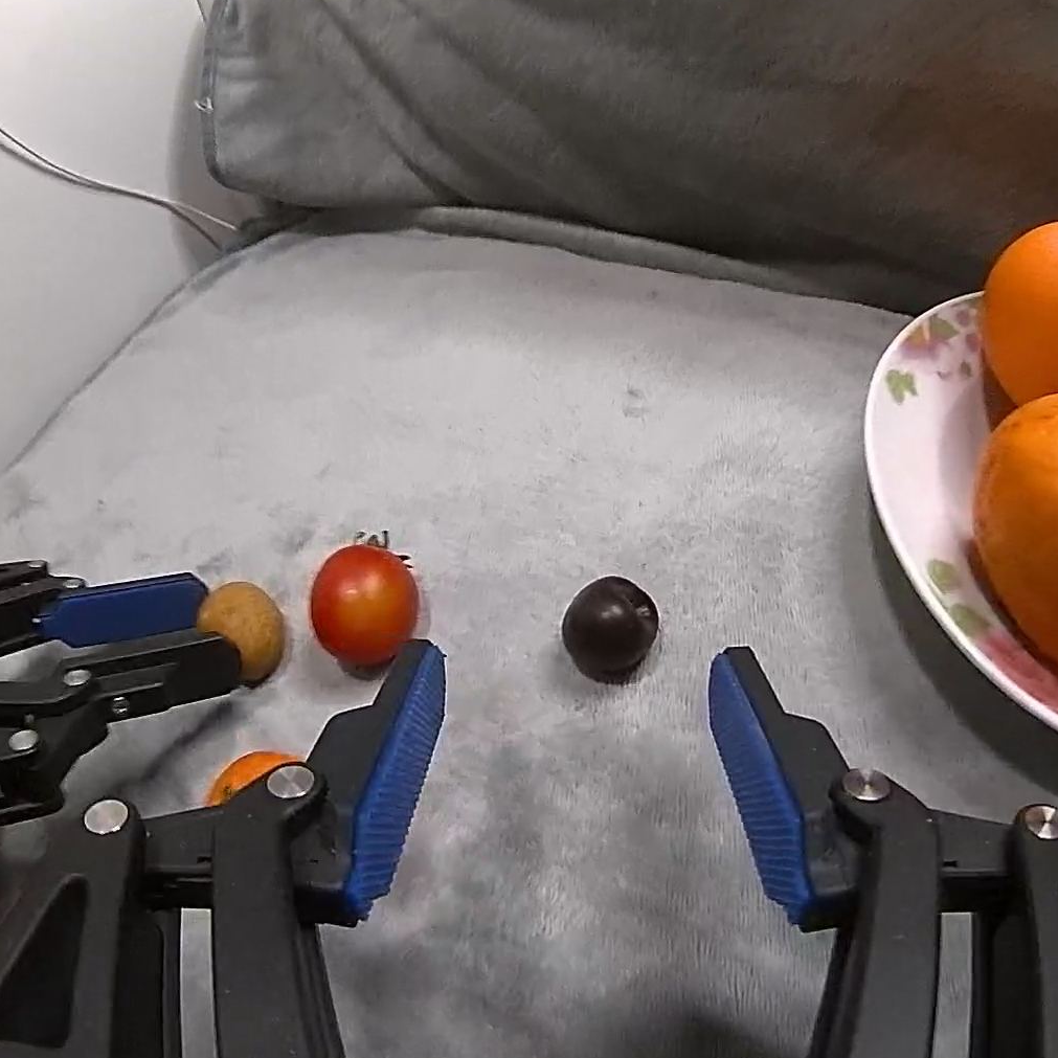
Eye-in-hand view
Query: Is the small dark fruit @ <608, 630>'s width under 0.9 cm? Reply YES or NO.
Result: NO
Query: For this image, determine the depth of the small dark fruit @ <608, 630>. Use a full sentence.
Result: The small dark fruit @ <608, 630> has a depth from the camera of 15.1 cm.
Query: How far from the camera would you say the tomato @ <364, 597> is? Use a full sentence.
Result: The tomato @ <364, 597> appears at a camera distance of 16.3 cm.
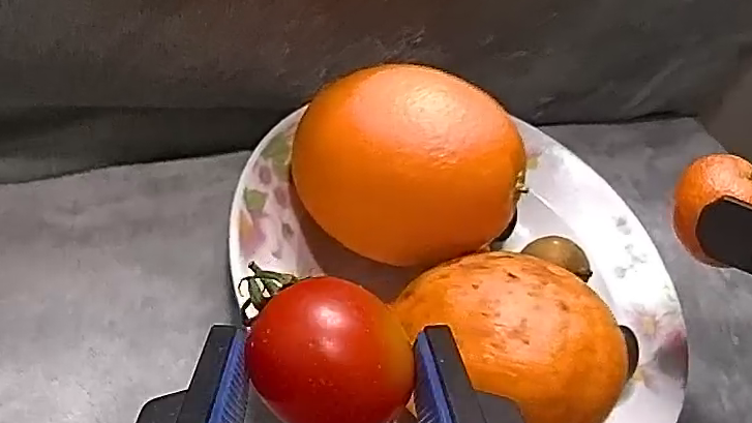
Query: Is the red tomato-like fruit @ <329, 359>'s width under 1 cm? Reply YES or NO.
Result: NO
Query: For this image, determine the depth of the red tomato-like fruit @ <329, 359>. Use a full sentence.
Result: The red tomato-like fruit @ <329, 359> has a depth from the camera of 10.9 cm.
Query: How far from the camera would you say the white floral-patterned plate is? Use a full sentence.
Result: The white floral-patterned plate appears at a camera distance of 26.8 cm.
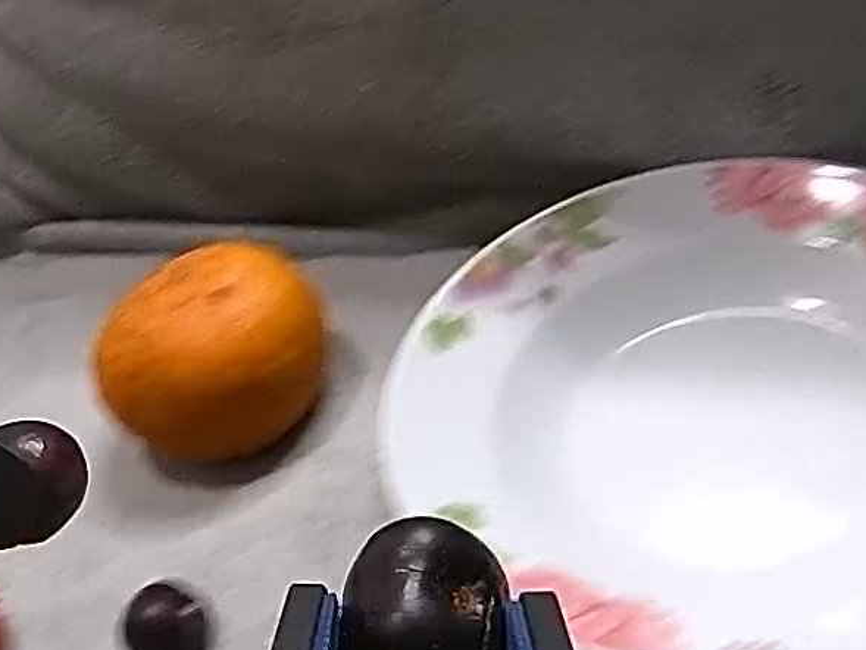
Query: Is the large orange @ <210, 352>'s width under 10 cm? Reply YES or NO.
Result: YES
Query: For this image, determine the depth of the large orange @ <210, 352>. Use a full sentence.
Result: The large orange @ <210, 352> has a depth from the camera of 25.0 cm.
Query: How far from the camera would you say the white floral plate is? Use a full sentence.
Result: The white floral plate appears at a camera distance of 22.7 cm.
